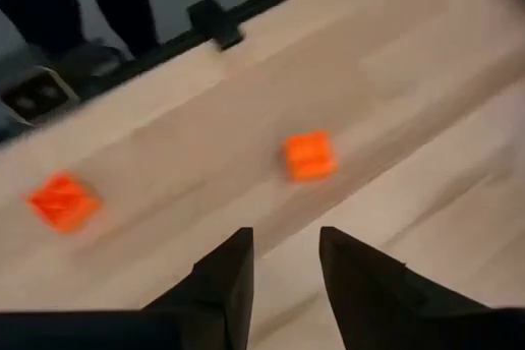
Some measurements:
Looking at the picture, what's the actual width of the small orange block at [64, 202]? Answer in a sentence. It measures about 3.6 cm.
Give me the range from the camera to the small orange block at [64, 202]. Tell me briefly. Looks like 22.8 cm.
